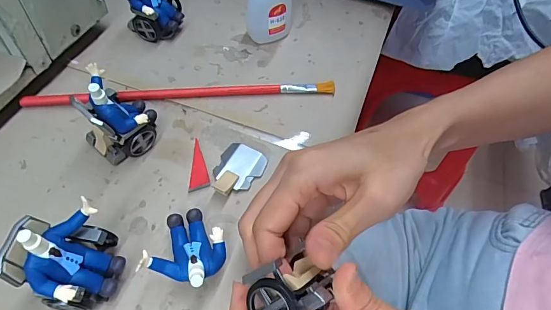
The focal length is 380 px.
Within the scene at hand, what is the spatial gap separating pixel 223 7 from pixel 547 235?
0.377 m

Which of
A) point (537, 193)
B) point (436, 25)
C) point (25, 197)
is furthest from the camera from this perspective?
point (537, 193)

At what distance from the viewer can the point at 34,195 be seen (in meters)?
0.269

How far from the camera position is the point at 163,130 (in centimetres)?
31.1

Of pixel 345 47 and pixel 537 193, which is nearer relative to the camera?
pixel 345 47

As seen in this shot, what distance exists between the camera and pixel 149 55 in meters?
0.360

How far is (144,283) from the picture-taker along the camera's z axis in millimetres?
242

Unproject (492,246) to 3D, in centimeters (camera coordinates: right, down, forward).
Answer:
(19.6, 8.3, 34.2)

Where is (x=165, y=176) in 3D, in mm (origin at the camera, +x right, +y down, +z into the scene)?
(-83, 16, 285)

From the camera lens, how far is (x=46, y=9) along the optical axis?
300 millimetres

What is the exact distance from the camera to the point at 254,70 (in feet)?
1.179

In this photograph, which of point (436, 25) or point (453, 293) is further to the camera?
point (436, 25)

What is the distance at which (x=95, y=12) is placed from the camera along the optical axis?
1.154ft

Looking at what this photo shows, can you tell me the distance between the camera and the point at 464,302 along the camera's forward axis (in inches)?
12.70

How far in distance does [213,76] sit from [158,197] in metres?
0.131

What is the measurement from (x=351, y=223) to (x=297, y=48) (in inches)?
9.10

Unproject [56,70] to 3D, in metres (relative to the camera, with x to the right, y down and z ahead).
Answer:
(-0.193, -0.074, 0.332)

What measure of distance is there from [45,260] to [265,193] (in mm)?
123

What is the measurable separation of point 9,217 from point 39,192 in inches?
0.95

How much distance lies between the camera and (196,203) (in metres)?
0.277

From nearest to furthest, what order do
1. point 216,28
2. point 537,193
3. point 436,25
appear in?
1. point 216,28
2. point 436,25
3. point 537,193

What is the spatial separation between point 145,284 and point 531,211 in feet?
1.172
